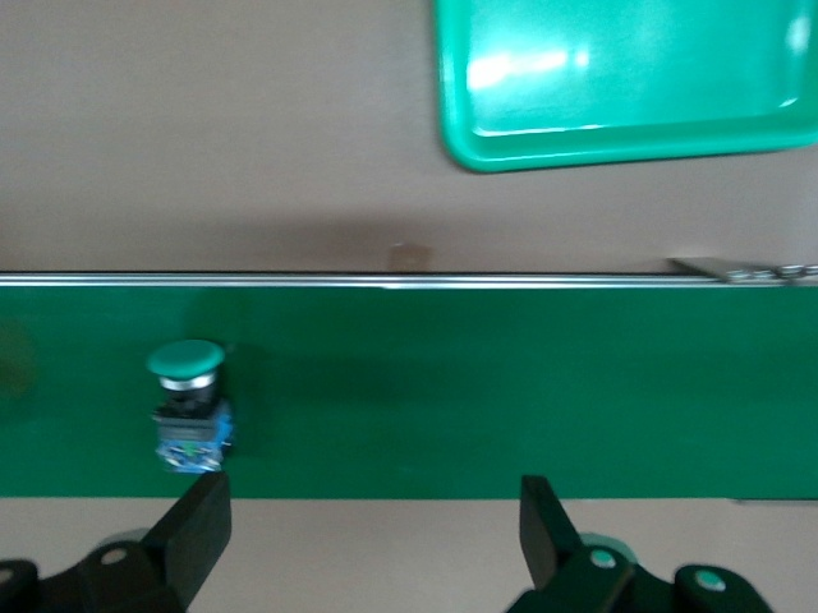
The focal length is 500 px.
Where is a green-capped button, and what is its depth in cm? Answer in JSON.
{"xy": [183, 360], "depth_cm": 28.3}
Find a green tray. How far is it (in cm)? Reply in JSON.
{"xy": [555, 82], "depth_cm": 31.7}
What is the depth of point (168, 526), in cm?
11.8
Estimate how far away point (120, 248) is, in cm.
35.0
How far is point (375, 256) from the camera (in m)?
0.352
